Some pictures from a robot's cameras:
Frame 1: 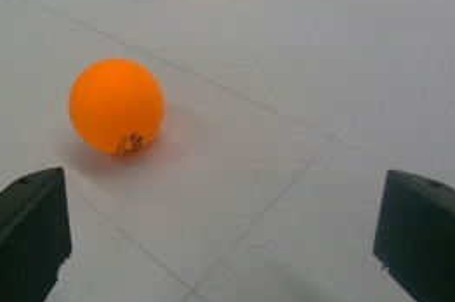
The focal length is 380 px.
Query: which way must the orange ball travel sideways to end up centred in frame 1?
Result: Right.
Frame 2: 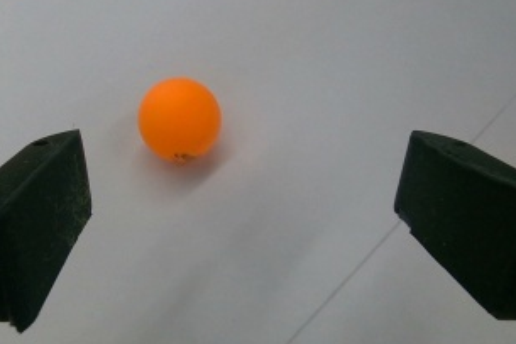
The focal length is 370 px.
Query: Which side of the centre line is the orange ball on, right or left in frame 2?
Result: Left.
